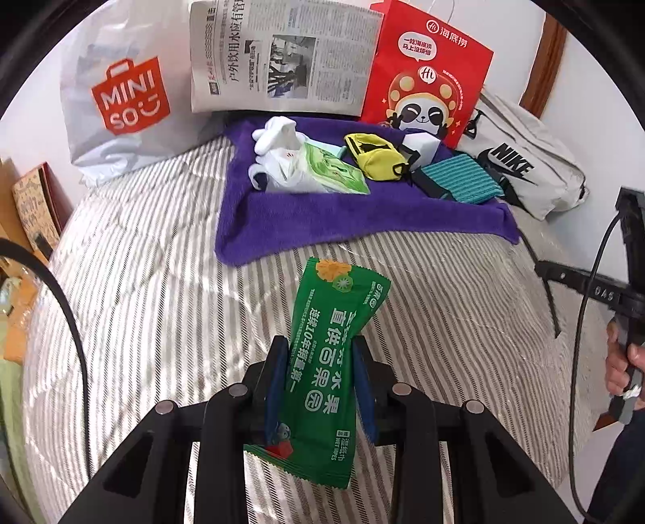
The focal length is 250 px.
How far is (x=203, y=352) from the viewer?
14.5 centimetres

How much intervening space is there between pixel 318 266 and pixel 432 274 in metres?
0.125

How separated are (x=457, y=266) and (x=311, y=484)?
0.764 ft

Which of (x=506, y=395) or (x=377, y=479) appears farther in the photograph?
(x=506, y=395)

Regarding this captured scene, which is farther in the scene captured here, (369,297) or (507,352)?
(507,352)

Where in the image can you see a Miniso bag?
[121,92]

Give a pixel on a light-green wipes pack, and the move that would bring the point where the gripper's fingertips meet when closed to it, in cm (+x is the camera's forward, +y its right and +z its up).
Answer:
[334, 169], offset (9.1, 1.6, 14.0)

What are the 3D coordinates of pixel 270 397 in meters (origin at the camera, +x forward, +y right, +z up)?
(0.079, -0.017, -0.041)

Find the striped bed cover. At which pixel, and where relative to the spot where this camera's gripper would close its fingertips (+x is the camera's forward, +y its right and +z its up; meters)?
[141,282], offset (0.034, -0.144, 0.032)

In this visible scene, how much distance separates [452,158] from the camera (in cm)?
29.6

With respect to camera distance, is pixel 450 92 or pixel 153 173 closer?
pixel 153 173

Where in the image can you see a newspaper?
(282, 56)

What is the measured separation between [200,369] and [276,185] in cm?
14.4

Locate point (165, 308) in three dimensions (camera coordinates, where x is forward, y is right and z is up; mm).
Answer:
(157, -112, -22)

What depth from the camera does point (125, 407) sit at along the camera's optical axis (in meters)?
0.109

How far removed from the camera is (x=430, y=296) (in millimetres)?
198

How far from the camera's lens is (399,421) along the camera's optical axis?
0.067m

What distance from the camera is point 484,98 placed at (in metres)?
0.303

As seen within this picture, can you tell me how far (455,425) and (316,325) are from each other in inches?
3.23

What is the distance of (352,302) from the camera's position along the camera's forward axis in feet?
0.434

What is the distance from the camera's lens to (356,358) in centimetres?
10.5
